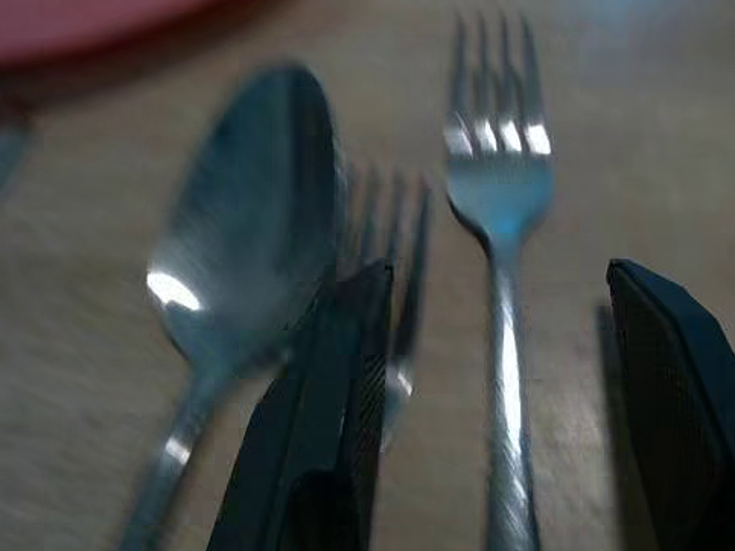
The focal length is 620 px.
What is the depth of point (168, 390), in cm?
10.6
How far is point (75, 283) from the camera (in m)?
0.12
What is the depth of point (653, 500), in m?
0.08
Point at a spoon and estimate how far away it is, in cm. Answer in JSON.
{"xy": [244, 224], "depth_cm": 11.6}
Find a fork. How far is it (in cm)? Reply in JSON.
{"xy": [498, 171], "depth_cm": 12.9}
